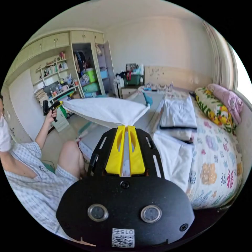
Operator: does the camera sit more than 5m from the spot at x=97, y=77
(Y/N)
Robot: N
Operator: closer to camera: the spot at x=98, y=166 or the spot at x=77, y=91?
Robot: the spot at x=98, y=166
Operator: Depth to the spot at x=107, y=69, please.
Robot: ~2.68m
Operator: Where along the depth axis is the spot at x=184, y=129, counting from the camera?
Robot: ~0.49m
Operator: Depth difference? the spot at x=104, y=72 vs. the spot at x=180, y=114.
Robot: ~2.12m
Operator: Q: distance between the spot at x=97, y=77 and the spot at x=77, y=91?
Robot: ~0.96m
